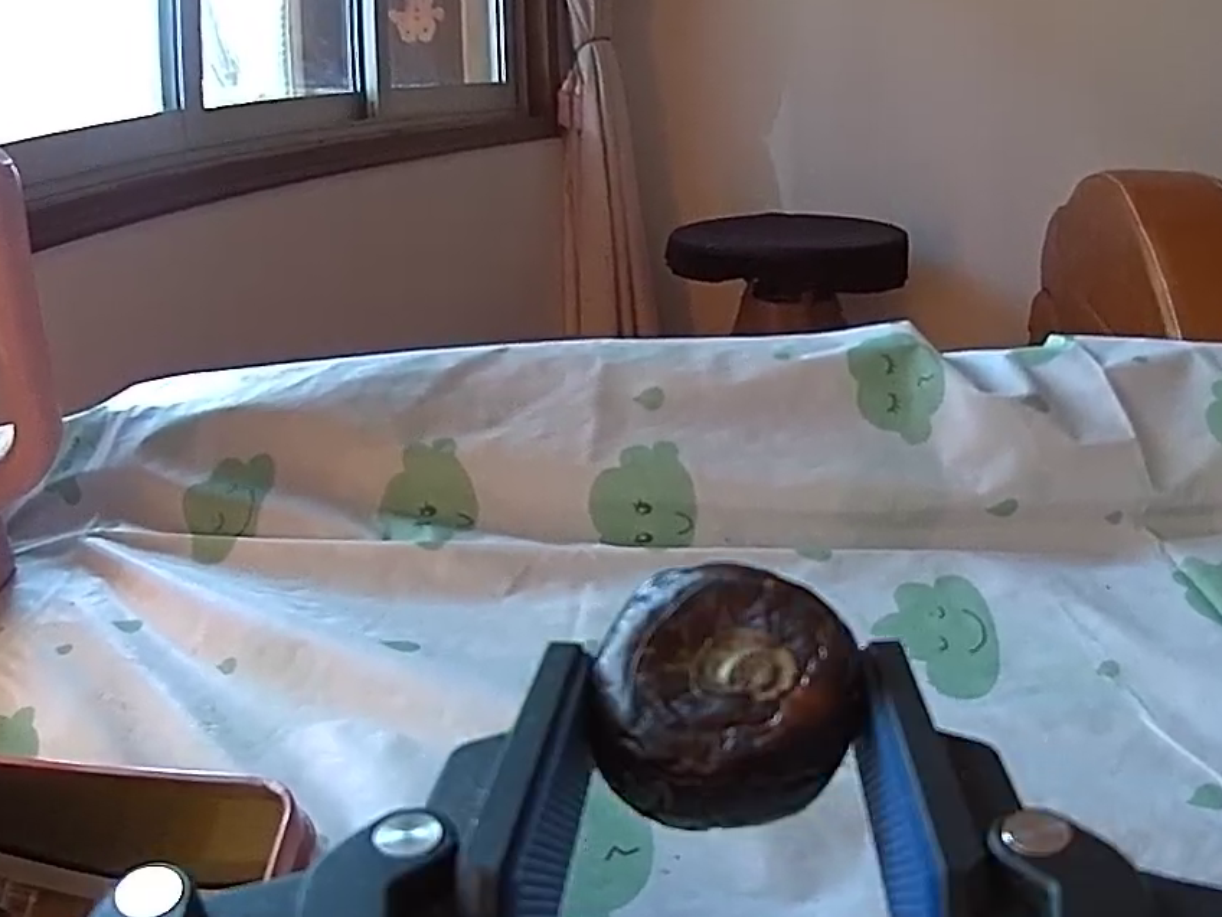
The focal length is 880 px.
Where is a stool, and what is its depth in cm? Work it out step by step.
Position in the image: (786, 260)
Opposite edges: (670, 273), (908, 273)
Apparent size = 908 - 670 = 238 px
Actual size ≈ 57.1 cm
Depth = focal length × actual size / apparent size = 880 × 57.1 / 238 = 211.1 cm
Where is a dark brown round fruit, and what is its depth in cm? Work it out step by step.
Position in the image: (728, 695)
Opposite edges: (591, 697), (866, 697)
Apparent size = 866 - 591 = 275 px
Actual size ≈ 3.5 cm
Depth = focal length × actual size / apparent size = 880 × 3.5 / 275 = 11.2 cm
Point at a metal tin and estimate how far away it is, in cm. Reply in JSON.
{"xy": [72, 793], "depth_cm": 16.2}
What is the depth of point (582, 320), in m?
2.383
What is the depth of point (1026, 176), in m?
2.281
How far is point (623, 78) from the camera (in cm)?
232.4
